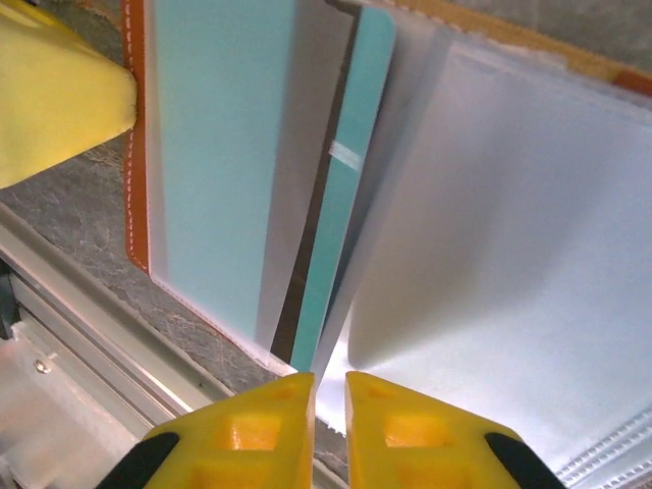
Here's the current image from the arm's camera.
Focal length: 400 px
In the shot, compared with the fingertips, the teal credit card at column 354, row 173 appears higher.
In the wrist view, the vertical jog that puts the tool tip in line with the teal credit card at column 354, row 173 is 5.1cm up.
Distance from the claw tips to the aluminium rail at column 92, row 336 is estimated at 16.9cm.
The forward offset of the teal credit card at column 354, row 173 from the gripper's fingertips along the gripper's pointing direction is 0.5cm.
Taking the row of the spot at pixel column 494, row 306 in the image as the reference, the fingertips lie below it.
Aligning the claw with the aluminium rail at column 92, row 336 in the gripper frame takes 12.5cm to the left and 6.3cm down.
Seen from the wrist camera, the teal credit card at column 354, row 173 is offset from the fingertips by 0.4cm to the right.
